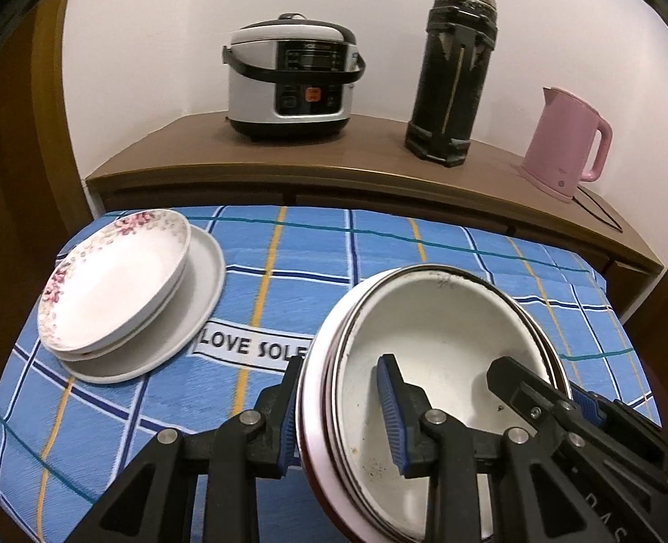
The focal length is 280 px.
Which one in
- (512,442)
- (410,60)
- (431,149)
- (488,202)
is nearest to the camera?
(512,442)

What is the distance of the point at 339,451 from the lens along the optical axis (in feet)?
0.200

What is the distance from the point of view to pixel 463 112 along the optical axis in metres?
0.350

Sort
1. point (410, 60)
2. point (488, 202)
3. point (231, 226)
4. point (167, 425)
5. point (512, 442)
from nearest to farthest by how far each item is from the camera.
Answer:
1. point (512, 442)
2. point (167, 425)
3. point (231, 226)
4. point (488, 202)
5. point (410, 60)

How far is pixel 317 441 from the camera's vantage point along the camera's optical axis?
0.062m

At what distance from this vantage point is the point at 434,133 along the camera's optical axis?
37.6 centimetres

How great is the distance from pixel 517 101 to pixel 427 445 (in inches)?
34.00

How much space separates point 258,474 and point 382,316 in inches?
2.84

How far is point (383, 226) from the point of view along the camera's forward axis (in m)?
0.325

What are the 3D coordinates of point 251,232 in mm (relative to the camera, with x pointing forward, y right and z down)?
(296, -90, -44)

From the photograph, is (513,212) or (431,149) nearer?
(513,212)

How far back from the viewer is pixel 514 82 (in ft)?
1.684

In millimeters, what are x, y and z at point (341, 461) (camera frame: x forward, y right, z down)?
(59, 2, 48)

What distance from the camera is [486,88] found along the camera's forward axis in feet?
1.789

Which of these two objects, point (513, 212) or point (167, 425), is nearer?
point (167, 425)

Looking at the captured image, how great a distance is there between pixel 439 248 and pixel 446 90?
238mm

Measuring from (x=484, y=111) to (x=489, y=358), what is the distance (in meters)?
0.753

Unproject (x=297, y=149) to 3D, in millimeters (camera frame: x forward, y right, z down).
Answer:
(380, -53, -178)

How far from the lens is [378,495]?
81 millimetres

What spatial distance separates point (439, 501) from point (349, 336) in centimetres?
5.5

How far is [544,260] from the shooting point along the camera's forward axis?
32.9 centimetres

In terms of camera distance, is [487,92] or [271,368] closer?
[271,368]
